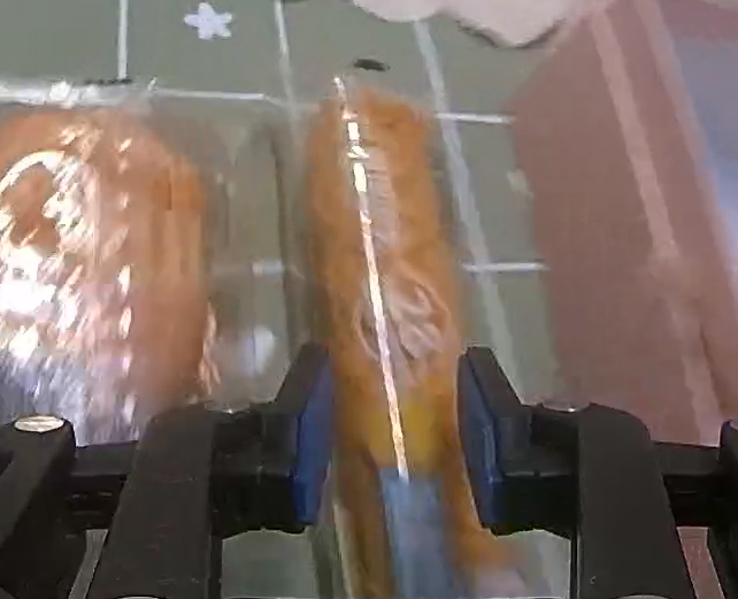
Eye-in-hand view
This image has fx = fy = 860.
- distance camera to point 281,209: 0.22 m.
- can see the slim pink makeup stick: False.
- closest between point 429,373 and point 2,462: Point 2,462.
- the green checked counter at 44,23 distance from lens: 0.21 m.
